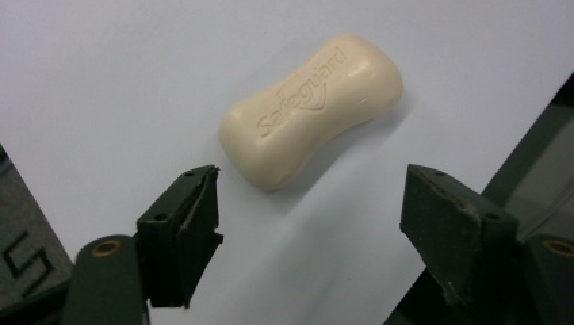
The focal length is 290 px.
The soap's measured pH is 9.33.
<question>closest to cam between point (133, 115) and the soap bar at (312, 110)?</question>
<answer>the soap bar at (312, 110)</answer>
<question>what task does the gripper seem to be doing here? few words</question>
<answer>Reaching to grasp a soap bar</answer>
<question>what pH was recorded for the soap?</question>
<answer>The soap's recorded pH is 9.33.</answer>
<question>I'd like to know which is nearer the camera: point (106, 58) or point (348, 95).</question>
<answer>point (348, 95)</answer>
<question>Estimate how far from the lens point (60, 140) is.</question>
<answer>20.2 centimeters</answer>
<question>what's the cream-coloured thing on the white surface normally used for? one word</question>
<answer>Washing</answer>
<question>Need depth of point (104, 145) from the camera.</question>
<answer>19.2 centimeters</answer>
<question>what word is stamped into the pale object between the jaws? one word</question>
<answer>Safeguard</answer>
